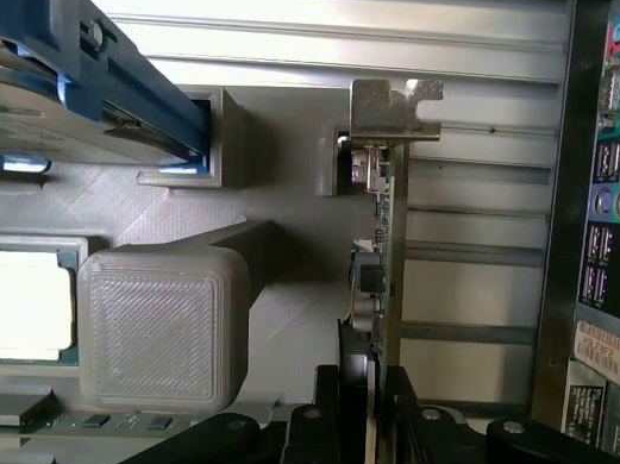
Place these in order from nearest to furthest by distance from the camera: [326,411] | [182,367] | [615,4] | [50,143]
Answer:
1. [182,367]
2. [326,411]
3. [50,143]
4. [615,4]

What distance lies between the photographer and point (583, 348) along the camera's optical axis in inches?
7.86

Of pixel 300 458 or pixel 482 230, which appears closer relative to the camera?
pixel 300 458

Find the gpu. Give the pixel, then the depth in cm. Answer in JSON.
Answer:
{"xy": [379, 267], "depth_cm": 15.2}

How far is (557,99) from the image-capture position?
0.722ft

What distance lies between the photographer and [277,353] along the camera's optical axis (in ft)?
0.733

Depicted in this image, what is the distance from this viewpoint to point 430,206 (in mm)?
225

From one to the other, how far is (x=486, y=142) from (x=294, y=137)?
0.091 metres

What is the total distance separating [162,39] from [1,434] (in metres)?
0.192

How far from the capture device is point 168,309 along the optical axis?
80mm

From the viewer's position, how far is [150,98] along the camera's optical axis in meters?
0.125

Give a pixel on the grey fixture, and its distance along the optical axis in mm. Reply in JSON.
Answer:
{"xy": [288, 315], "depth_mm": 222}

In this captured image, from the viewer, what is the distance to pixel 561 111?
20.3cm

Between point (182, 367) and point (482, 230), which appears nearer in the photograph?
point (182, 367)

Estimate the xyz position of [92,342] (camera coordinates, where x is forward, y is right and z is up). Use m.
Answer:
(0.081, -0.038, -0.019)

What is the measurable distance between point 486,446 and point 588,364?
0.128 m

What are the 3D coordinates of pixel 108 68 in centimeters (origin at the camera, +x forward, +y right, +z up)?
(10.1, -4.2, 3.5)

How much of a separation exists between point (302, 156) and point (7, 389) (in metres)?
0.180

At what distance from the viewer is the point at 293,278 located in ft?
0.726
